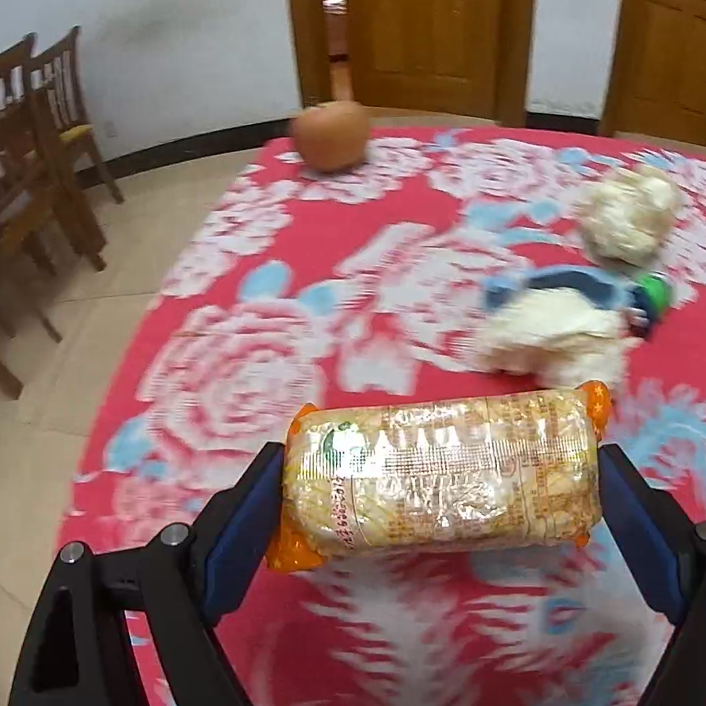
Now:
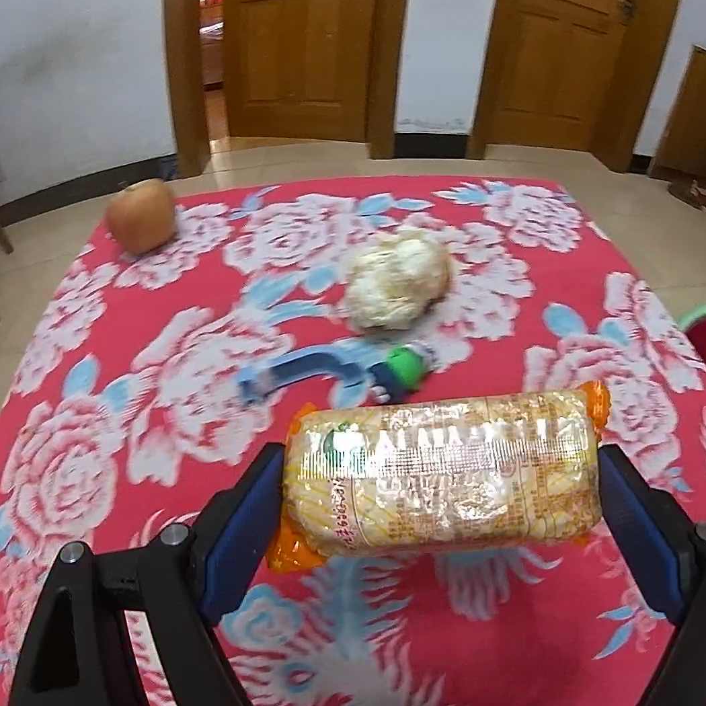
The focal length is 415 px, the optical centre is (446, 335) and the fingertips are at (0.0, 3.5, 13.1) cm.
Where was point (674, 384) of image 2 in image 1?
out of view
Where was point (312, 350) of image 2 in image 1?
[563, 269]
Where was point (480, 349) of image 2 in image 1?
[702, 293]
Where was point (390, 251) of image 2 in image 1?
[632, 187]
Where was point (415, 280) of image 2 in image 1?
[663, 215]
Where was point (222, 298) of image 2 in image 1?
[438, 217]
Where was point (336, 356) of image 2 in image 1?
[591, 276]
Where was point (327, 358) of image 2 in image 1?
[583, 276]
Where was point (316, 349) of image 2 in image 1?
[566, 269]
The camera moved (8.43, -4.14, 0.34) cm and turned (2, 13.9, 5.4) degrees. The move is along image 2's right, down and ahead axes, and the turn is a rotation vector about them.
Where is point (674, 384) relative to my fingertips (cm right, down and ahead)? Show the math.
Match in image 1: out of view, so can't triangulate
Estimated depth ≈ 27.0 cm
Right of the camera ≈ 16.7 cm
Down from the camera ≈ 3.6 cm
Offset = (right, down, depth) − fingertips = (16.7, 3.6, 27.0) − (0.0, 3.5, 13.1) = (16.7, 0.1, 13.9) cm
Would closing now pinch that exact spot? no
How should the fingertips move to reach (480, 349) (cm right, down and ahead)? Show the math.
Match in image 1: (702, 293)
Lens distortion: too large to triangulate
Estimated depth ≈ 26.9 cm
Right of the camera = (x − centre x) × depth ÷ focal length = (480 − 446) × 26.9 ÷ 415 = 2.2 cm
Down from the camera = (y − centre y) × depth ÷ focal length = (349 − 335) × 26.9 ÷ 415 = 0.9 cm
Offset = (right, down, depth) − fingertips = (2.2, 0.9, 26.9) − (0.0, 3.5, 13.1) = (2.2, -2.6, 13.8) cm
Would closing now pinch that exact spot? no
